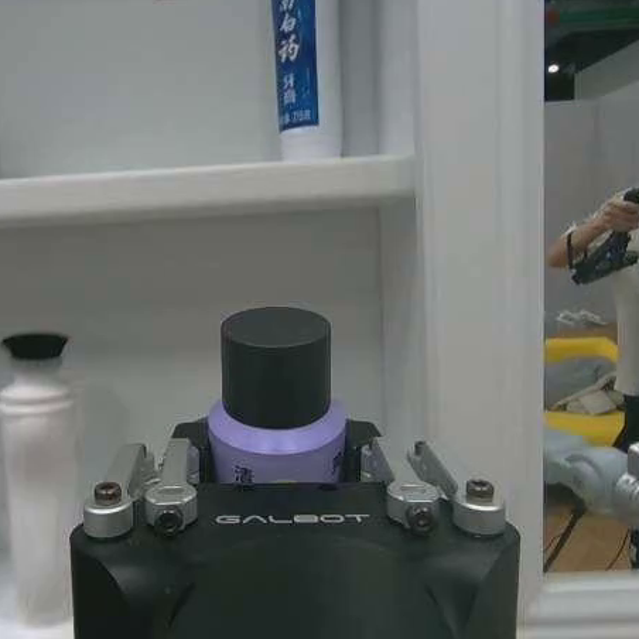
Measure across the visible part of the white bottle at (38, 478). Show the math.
True size: about 3.4 cm
Opposite edges: (8, 481), (77, 475)
Size in pixels = sqrt((77 - 8)^2 + (481 - 475)^2) = 69 px
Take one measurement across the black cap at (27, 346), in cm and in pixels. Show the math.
True size: about 3.0 cm
Opposite edges: (3, 346), (64, 346)
Size in pixels = 64 - 3 = 61 px
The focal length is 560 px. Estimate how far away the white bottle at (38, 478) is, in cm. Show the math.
Depth = focal length * true size / size in pixels = 560 * 3.4 / 69 = 27.6 cm
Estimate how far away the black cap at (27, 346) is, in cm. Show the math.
Depth = focal length * true size / size in pixels = 560 * 3.0 / 61 = 27.5 cm
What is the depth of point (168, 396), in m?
0.36
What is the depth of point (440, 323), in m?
0.24
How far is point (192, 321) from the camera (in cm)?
35.2
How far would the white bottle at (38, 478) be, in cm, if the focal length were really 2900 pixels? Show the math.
Depth = focal length * true size / size in pixels = 2900 * 3.4 / 69 = 142.9 cm
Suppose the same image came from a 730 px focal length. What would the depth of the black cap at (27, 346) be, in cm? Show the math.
Depth = focal length * true size / size in pixels = 730 * 3.0 / 61 = 35.9 cm
